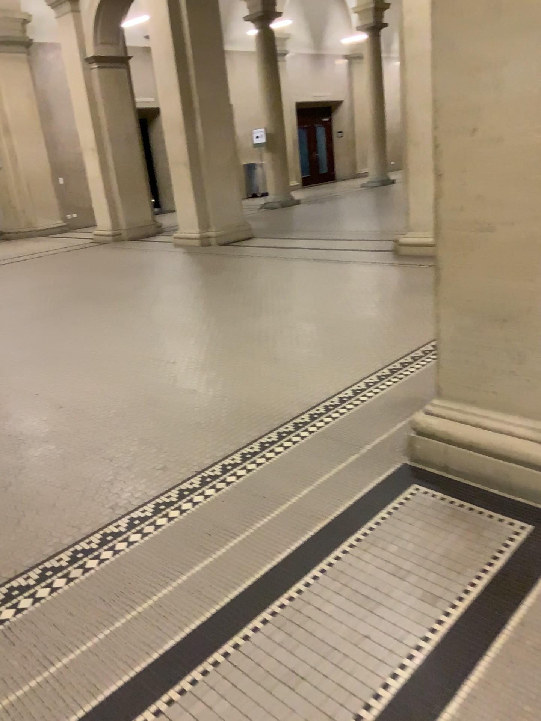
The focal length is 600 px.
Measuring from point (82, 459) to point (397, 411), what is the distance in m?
1.61

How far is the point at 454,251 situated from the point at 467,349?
0.39m

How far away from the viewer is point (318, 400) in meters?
3.32

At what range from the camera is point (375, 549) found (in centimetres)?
207

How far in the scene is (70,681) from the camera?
166cm

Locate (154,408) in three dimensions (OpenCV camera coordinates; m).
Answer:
(-0.66, 0.32, 3.44)

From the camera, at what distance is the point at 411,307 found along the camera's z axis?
15.7 ft

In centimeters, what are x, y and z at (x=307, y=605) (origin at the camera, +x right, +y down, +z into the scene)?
(12, 78, 185)

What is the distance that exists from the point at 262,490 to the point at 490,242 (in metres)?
1.33

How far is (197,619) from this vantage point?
72.3 inches

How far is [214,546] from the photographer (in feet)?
7.11

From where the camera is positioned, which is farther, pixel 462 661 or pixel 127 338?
pixel 127 338

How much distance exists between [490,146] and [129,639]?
1.97 m

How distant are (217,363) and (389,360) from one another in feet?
3.75

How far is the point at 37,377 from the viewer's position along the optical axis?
413cm

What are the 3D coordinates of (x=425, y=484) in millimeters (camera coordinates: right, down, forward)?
(635, 536, 2424)

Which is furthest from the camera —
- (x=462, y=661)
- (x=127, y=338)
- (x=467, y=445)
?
(x=127, y=338)

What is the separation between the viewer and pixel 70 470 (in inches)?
111

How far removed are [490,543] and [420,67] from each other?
406cm

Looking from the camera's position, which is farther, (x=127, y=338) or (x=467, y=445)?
(x=127, y=338)

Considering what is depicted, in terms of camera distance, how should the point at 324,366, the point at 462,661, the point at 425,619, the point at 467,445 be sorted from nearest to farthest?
the point at 462,661, the point at 425,619, the point at 467,445, the point at 324,366

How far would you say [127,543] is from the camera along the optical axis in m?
2.24
